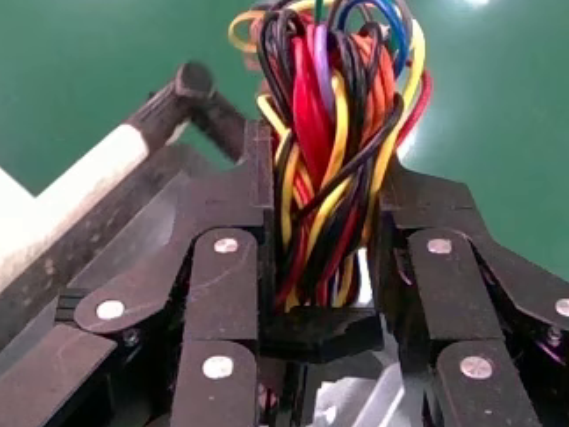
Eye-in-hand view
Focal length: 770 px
In this image, the depth of the spot at (475, 143) is roughly 175 cm.
The camera sees the spot at (204, 16) at a depth of 175 cm.
From the camera, the spot at (113, 95) is more distant than the spot at (183, 116) by 102 cm.
The estimated depth of the spot at (208, 102) from the camera is 54 cm.
In camera coordinates, the spot at (32, 238) has a depth of 46 cm.
The scene depth at the spot at (436, 137) is 173 cm.
